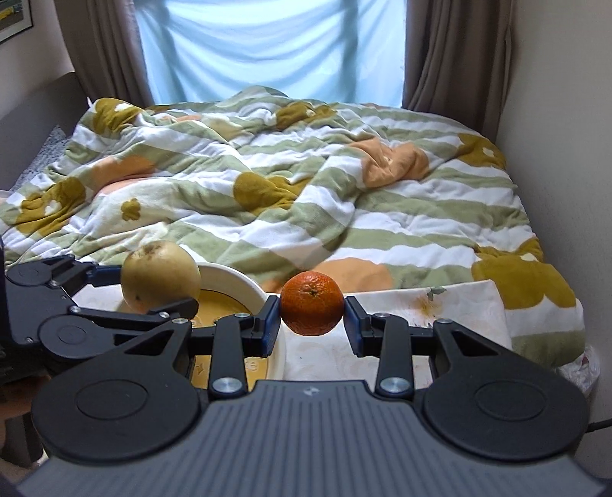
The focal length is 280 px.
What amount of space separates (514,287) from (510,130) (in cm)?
78.4

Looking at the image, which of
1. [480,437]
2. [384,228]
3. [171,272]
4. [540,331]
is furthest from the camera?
[384,228]

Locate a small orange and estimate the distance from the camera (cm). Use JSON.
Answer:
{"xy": [313, 303], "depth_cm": 12.4}

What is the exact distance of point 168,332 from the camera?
0.269ft

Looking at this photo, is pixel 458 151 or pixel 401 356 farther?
pixel 458 151

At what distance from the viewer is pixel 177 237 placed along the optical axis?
1.924 feet

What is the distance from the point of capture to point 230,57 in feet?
3.632

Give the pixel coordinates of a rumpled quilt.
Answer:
(291,191)

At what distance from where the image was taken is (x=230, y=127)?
0.846 m

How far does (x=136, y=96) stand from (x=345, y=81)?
102.3cm

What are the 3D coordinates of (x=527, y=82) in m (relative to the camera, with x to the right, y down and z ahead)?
(0.741, -0.526, 0.645)

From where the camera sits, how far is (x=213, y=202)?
0.631m

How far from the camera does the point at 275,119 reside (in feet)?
2.966

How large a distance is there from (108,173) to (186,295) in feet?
2.502

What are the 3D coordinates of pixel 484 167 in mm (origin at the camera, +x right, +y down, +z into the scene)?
(507, -202, 700)

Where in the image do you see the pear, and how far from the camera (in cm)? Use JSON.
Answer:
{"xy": [161, 281], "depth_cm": 18.4}

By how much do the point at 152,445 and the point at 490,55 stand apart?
1276mm

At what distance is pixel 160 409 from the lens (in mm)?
44

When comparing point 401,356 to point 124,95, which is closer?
point 401,356

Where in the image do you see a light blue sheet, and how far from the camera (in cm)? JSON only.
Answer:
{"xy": [268, 46], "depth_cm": 106.3}

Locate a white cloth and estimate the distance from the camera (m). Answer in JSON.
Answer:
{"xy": [459, 306], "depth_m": 0.258}

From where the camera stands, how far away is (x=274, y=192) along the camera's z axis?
0.611 m
